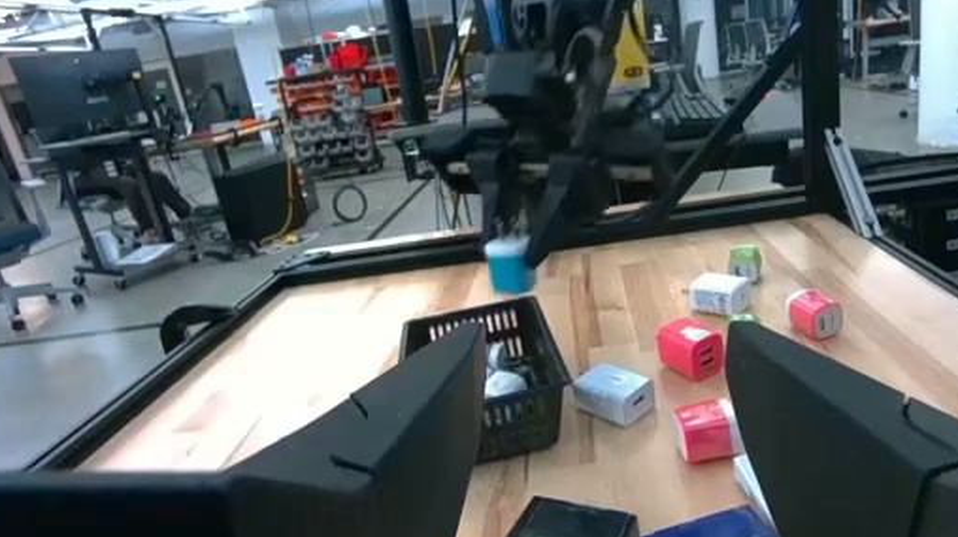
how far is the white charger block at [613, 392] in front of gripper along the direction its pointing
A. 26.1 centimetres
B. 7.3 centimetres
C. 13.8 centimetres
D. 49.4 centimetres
A. 26.1 centimetres

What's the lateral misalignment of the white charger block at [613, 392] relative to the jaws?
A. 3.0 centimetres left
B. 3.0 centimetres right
B. 3.0 centimetres right

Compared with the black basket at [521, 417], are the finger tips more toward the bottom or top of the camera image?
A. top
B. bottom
A. top

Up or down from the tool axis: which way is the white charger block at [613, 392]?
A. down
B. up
A. down

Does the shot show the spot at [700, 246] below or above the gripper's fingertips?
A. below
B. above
B. above

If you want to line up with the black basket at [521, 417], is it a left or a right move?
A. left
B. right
A. left

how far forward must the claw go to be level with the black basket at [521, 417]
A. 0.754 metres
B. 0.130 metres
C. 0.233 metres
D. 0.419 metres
C. 0.233 metres

